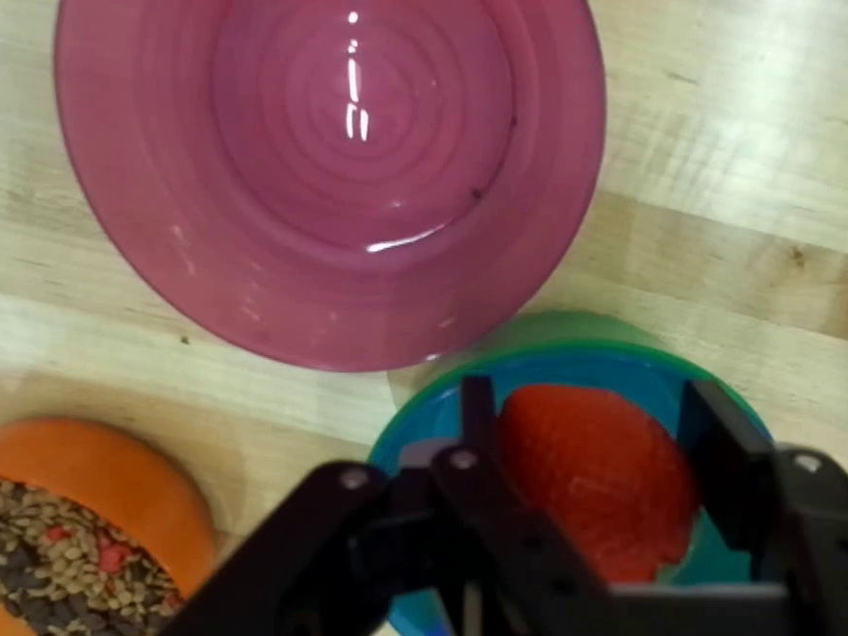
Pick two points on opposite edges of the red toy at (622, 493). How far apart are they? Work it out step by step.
Actual span ≈ 4.8 cm
Opposite edges: (519, 389), (683, 555)
Apparent span = sqrt((683 - 519)^2 + (555 - 389)^2) = 233 px
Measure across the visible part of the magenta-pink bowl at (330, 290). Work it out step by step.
Actual span ≈ 11.6 cm
Opposite edges: (81, 186), (595, 186)
Apparent span = 595 - 81 = 514 px
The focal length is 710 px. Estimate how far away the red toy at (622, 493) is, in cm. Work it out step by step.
Distance = focal length * actual span / apparent span = 710 * 4.8 / 233 = 14.6 cm
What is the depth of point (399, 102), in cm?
19.4
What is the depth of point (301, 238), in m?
0.209
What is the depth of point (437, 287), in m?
0.197
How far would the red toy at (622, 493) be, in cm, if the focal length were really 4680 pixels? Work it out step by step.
Distance = focal length * actual span / apparent span = 4680 * 4.8 / 233 = 96.4 cm
